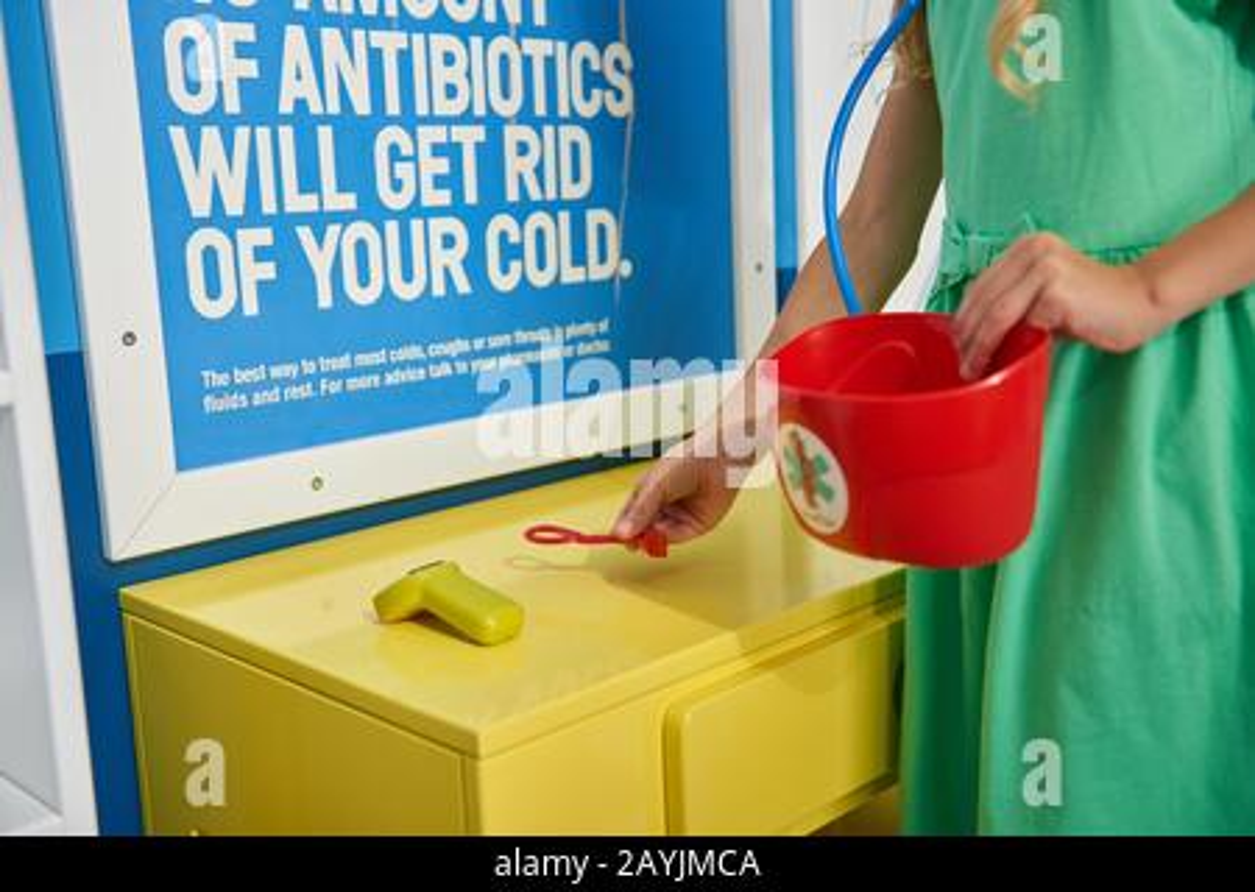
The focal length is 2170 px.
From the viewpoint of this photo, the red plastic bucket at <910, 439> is 1.16 meters away.
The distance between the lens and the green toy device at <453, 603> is 1.33 meters.
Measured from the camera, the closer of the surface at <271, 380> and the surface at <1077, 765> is the surface at <1077, 765>.
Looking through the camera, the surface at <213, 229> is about 1.48 meters away.
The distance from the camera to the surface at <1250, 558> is 1.25 meters.
